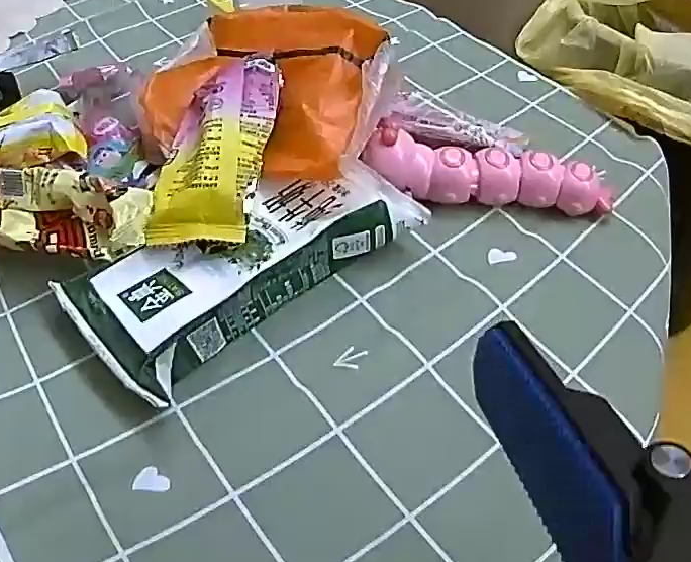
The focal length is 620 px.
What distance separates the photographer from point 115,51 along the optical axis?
0.442m

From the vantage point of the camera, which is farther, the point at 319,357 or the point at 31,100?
the point at 31,100

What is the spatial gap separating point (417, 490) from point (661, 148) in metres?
0.302

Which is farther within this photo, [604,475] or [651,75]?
[651,75]

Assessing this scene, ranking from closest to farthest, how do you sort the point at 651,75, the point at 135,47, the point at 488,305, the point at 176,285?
1. the point at 176,285
2. the point at 488,305
3. the point at 651,75
4. the point at 135,47

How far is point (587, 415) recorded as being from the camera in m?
0.089

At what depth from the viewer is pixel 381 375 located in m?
0.271

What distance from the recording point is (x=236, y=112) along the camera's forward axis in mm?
291

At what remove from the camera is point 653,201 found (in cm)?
34.1

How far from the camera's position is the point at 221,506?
0.229 metres

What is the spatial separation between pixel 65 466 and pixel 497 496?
17.5 cm

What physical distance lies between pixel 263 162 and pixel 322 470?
14.7cm

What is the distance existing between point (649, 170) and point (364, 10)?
0.888 feet

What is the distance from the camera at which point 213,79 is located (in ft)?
1.024

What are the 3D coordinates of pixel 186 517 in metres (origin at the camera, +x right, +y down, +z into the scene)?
(-0.057, 0.094, 0.225)

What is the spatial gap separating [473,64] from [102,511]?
14.91 inches

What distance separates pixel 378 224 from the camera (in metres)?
0.293

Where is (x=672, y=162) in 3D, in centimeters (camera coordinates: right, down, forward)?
(24.4, -7.4, 40.7)

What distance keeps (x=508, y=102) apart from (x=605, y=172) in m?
0.087

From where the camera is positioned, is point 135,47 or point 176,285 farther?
point 135,47

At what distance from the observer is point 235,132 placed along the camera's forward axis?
28.3cm

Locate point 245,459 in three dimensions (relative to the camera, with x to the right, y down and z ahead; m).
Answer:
(-0.038, 0.073, 0.243)

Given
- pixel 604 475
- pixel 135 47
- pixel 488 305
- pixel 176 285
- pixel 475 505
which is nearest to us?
pixel 604 475
